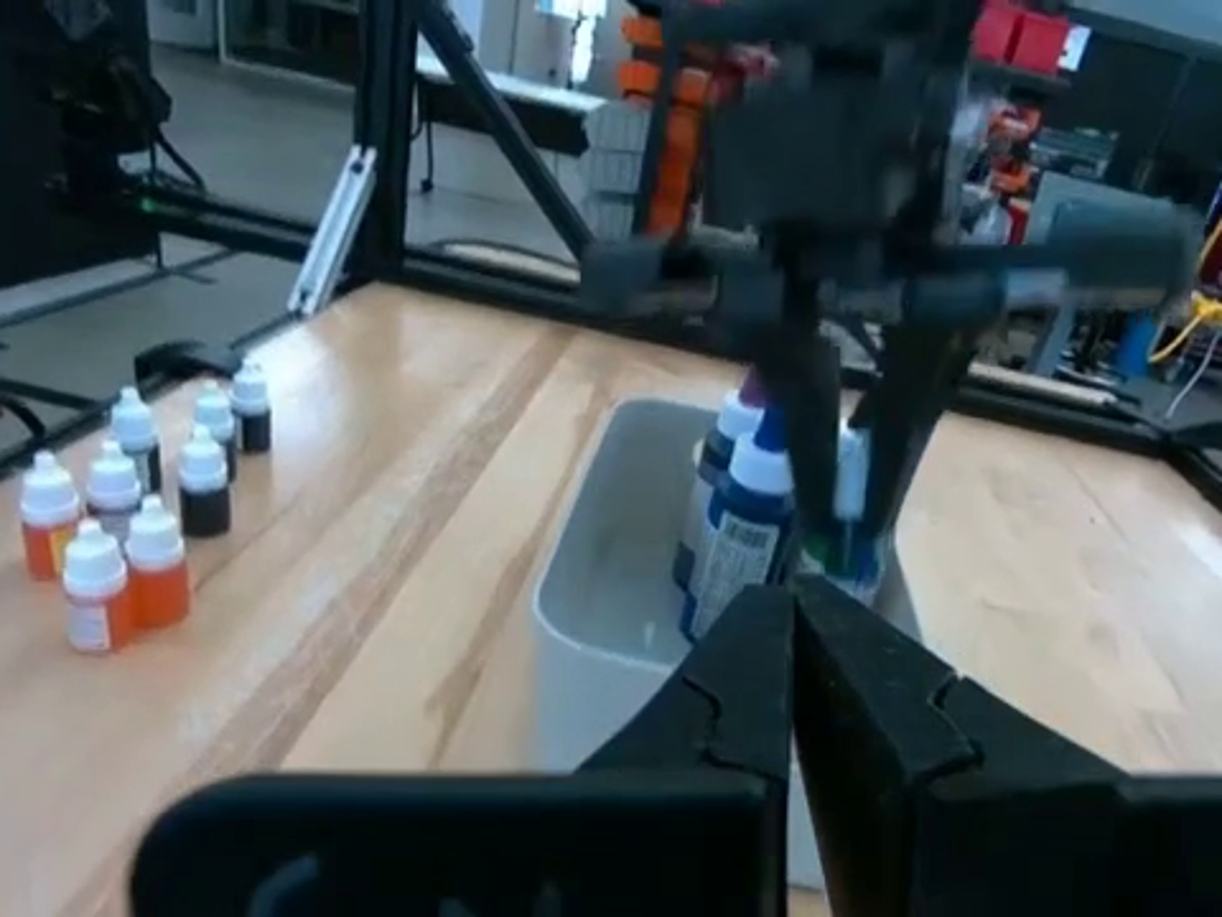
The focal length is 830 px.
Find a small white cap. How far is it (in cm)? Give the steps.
Pixel: (49, 500)
Edges: (49, 454), (49, 526)
Apparent span = 526 - 454 = 72 px
Real span ≈ 2.7 cm
Distance from the camera = focal length · real span / apparent span = 830 · 2.7 / 72 = 31.1 cm
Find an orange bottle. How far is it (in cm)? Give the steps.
Pixel: (156, 559)
Edges: (146, 498), (166, 624)
Apparent span = √((166 - 146)² + (624 - 498)²) = 128 px
Real span ≈ 4.8 cm
Distance from the camera = focal length · real span / apparent span = 830 · 4.8 / 128 = 31.1 cm
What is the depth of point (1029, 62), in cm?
199.8
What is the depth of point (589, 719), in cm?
23.1
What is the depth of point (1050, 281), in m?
0.215
